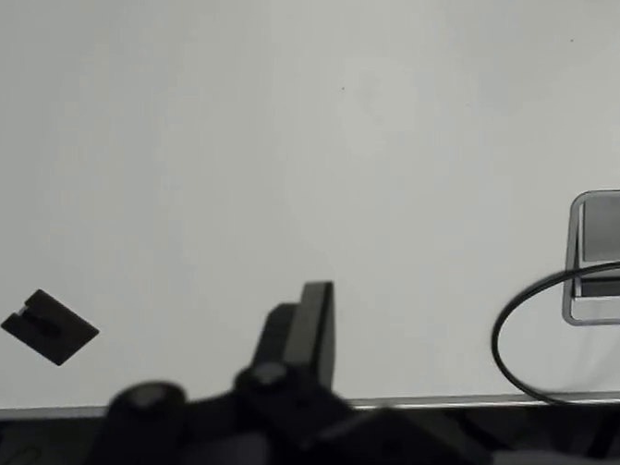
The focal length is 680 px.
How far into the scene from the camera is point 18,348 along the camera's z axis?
798 mm

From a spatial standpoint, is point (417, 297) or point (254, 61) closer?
point (254, 61)

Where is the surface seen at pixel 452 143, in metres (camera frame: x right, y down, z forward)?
(0.127, -0.079, 0.592)

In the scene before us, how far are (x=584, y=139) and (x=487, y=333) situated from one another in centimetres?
23.5

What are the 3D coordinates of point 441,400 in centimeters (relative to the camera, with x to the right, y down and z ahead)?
(15.0, 19.2, 76.2)

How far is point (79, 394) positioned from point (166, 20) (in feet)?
1.530

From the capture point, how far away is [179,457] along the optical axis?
100mm

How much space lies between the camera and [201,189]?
65.2cm

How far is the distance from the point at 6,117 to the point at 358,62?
12.62 inches

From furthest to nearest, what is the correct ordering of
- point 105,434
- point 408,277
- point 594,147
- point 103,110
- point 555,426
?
point 555,426
point 408,277
point 103,110
point 594,147
point 105,434

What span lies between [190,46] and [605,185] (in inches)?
15.11

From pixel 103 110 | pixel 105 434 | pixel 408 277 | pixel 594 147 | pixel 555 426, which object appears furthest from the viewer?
pixel 555 426

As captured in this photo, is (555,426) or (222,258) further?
(555,426)

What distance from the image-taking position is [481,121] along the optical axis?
22.73 inches

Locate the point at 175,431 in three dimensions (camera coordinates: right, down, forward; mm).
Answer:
(-20, 30, 104)

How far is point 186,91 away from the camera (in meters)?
0.603

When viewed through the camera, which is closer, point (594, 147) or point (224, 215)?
point (594, 147)

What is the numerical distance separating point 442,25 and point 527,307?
304mm

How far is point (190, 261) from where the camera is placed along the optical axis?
69.9 cm

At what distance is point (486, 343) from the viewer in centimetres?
70.8

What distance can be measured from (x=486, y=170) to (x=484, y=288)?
0.441 feet

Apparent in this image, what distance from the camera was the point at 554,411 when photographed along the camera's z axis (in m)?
0.755

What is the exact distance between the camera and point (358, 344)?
731 mm
